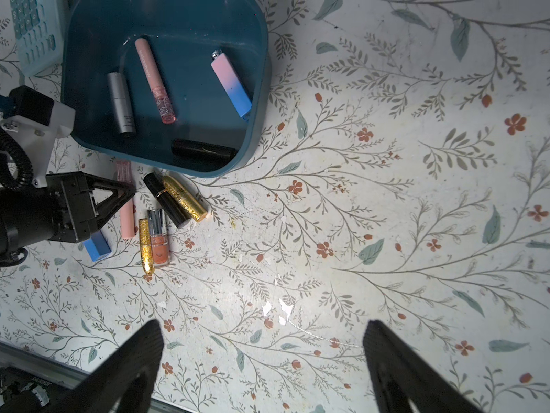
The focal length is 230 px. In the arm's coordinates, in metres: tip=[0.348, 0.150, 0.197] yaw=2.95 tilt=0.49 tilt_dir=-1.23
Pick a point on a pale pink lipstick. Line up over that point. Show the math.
Pale pink lipstick: pixel (128, 223)
Spot straight below the gripper: (309, 241)
Gap right in the picture ≈ -0.252 m
Gap up in the picture ≈ 0.011 m
Picture right, in the arm's axes = (cos(yaw), sin(yaw)) = (cos(2.95), sin(2.95)) = (-0.982, 0.190)
Picture up, in the arm's axes = (-sin(yaw), cos(yaw)) = (-0.190, -0.982)
Move = gap right × picture right + gap up × picture up = -0.252 × (-0.982, 0.190) + 0.011 × (-0.190, -0.982) = (0.245, -0.059) m
New position = tip + move = (0.348, 0.150) + (0.245, -0.059) = (0.593, 0.091) m
Length of the move = √(0.245² + (-0.059)²) = 0.252 m
Lined up before the move (within 0.02 m)? 0.252 ≥ 0.02, so no
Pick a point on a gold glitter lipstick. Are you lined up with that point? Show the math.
Gold glitter lipstick: pixel (186, 199)
Spot straight below the gripper: (309, 241)
Gap right in the picture ≈ -0.154 m
Gap up in the picture ≈ 0.044 m
Picture right, in the arm's axes = (cos(yaw), sin(yaw)) = (cos(2.95), sin(2.95)) = (-0.982, 0.190)
Picture up, in the arm's axes = (-sin(yaw), cos(yaw)) = (-0.190, -0.982)
Move = gap right × picture right + gap up × picture up = -0.154 × (-0.982, 0.190) + 0.044 × (-0.190, -0.982) = (0.143, -0.072) m
New position = tip + move = (0.348, 0.150) + (0.143, -0.072) = (0.491, 0.078) m
Length of the move = √(0.143² + (-0.072)²) = 0.160 m
Lined up (within 0.02 m)? 0.160 ≥ 0.02, so no
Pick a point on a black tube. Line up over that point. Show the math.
Black tube: pixel (201, 148)
Spot straight below the gripper: (309, 241)
Gap right in the picture ≈ -0.127 m
Gap up in the picture ≈ 0.103 m
Picture right, in the arm's axes = (cos(yaw), sin(yaw)) = (cos(2.95), sin(2.95)) = (-0.982, 0.190)
Picture up, in the arm's axes = (-sin(yaw), cos(yaw)) = (-0.190, -0.982)
Move = gap right × picture right + gap up × picture up = -0.127 × (-0.982, 0.190) + 0.103 × (-0.190, -0.982) = (0.105, -0.125) m
New position = tip + move = (0.348, 0.150) + (0.105, -0.125) = (0.453, 0.025) m
Length of the move = √(0.105² + (-0.125)²) = 0.163 m
Lined up before the move (within 0.02 m)? 0.163 ≥ 0.02, so no
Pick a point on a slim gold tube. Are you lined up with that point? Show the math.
Slim gold tube: pixel (145, 247)
Spot straight below the gripper: (309, 241)
Gap right in the picture ≈ -0.219 m
Gap up in the picture ≈ -0.018 m
Picture right, in the arm's axes = (cos(yaw), sin(yaw)) = (cos(2.95), sin(2.95)) = (-0.982, 0.190)
Picture up, in the arm's axes = (-sin(yaw), cos(yaw)) = (-0.190, -0.982)
Move = gap right × picture right + gap up × picture up = -0.219 × (-0.982, 0.190) + (-0.018) × (-0.190, -0.982) = (0.218, -0.024) m
New position = tip + move = (0.348, 0.150) + (0.218, -0.024) = (0.566, 0.126) m
Length of the move = √(0.218² + (-0.024)²) = 0.219 m
Lined up (within 0.02 m)? 0.219 ≥ 0.02, so no
